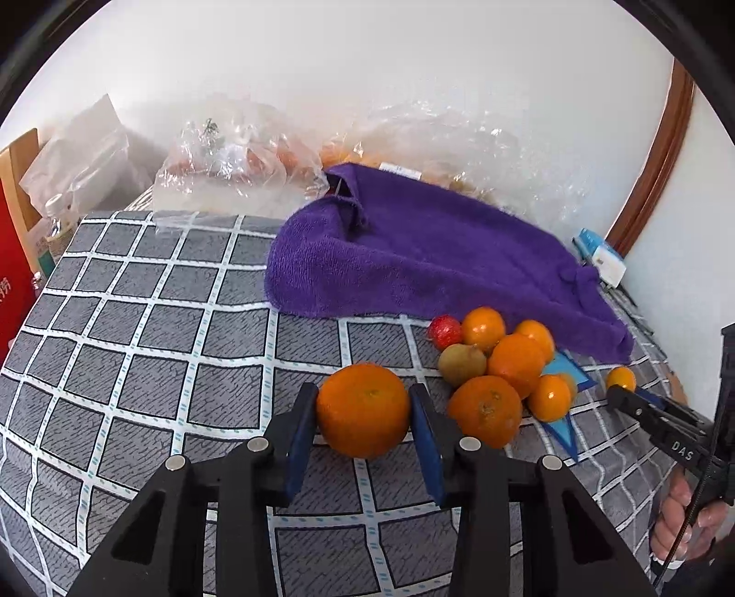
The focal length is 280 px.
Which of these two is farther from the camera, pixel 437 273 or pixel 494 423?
pixel 437 273

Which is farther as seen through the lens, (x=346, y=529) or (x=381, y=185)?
(x=381, y=185)

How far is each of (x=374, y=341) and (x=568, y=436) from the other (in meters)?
0.155

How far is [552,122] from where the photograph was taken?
1.132 feet

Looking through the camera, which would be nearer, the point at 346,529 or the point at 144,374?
the point at 346,529

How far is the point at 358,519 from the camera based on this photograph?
96 mm

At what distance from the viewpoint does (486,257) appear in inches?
11.20

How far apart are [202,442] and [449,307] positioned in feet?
0.545

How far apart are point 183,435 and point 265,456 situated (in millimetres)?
63

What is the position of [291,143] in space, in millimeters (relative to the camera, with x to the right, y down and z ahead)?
(-83, -199, 271)

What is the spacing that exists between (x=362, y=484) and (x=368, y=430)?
0.035 meters

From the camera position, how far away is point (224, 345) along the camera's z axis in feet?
0.458

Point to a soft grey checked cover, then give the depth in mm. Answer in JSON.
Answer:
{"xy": [151, 335], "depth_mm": 128}

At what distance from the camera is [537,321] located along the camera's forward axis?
19.4 cm

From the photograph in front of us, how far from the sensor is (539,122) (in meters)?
0.350

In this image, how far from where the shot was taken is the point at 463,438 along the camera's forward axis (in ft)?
0.255

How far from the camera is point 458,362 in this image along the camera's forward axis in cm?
14.9

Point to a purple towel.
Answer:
(426, 257)

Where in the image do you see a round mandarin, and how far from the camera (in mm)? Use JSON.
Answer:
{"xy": [363, 411], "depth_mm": 97}

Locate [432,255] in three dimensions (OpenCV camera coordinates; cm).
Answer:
(6.3, -5.7, 25.1)
